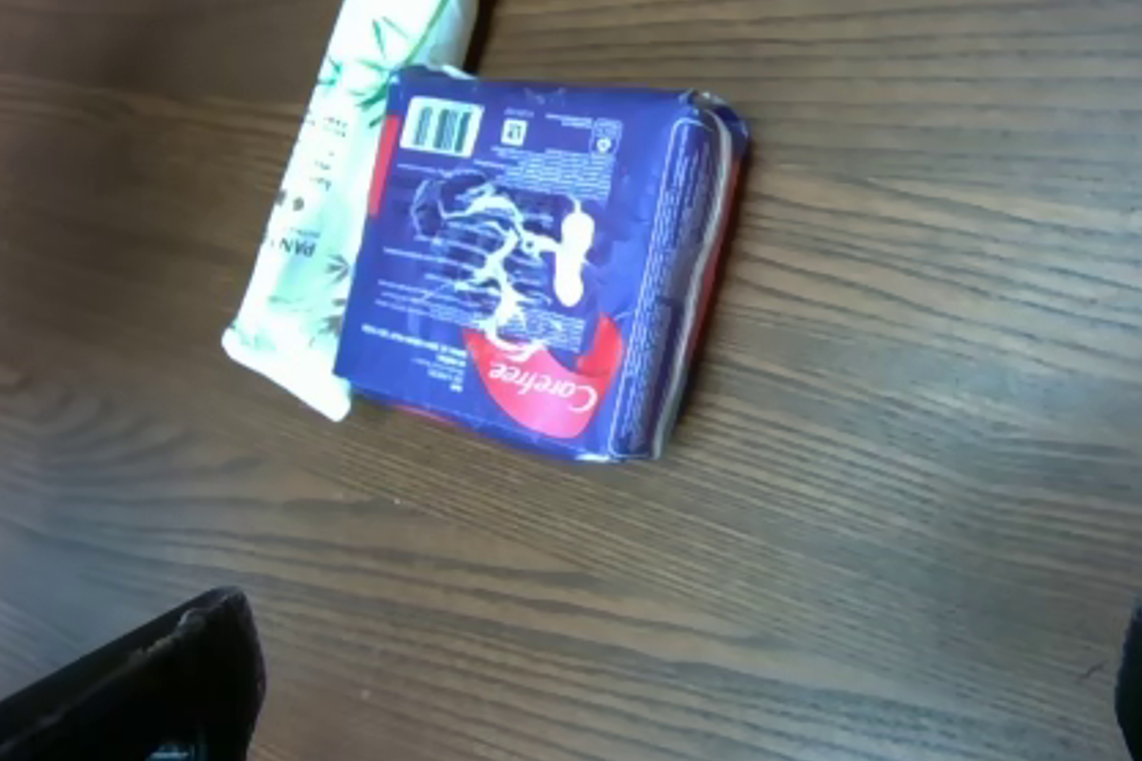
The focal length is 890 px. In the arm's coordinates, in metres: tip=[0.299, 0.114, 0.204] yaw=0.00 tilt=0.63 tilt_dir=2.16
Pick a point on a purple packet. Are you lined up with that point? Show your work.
Purple packet: at (549, 184)
Spot straight below the gripper: (929, 470)
Offset right in the image ~ -0.111 m
Offset up in the image ~ 0.092 m
Image right, in the arm's axes = (cos(yaw), sin(yaw)) = (cos(0.00), sin(0.00)) = (1.000, 0.000)
Image up, in the arm's axes = (-sin(yaw), cos(yaw)) = (0.000, 1.000)
Move = offset right * image right + offset up * image up = -0.111 * (1.000, 0.000) + 0.092 * (0.000, 1.000) = (-0.111, 0.092) m
Target = tip + move = (0.299, 0.114) + (-0.111, 0.092) = (0.188, 0.206) m
Distance to move = sqrt((-0.111)**2 + 0.092**2) = 0.144 m
Lined up (within 0.02 m)? 0.144 >= 0.02, so no
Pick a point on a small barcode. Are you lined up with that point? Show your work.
Small barcode: at (439, 130)
Spot straight below the gripper: (929, 470)
Offset right in the image ~ -0.156 m
Offset up in the image ~ 0.116 m
Image right, in the arm's axes = (cos(yaw), sin(yaw)) = (cos(0.00), sin(0.00)) = (1.000, 0.000)
Image up, in the arm's axes = (-sin(yaw), cos(yaw)) = (0.000, 1.000)
Move = offset right * image right + offset up * image up = -0.156 * (1.000, 0.000) + 0.116 * (0.000, 1.000) = (-0.156, 0.116) m
Target = tip + move = (0.299, 0.114) + (-0.156, 0.116) = (0.143, 0.230) m
Distance to move = sqrt((-0.156)**2 + 0.116**2) = 0.194 m
Lined up (within 0.02 m)? 0.194 >= 0.02, so no
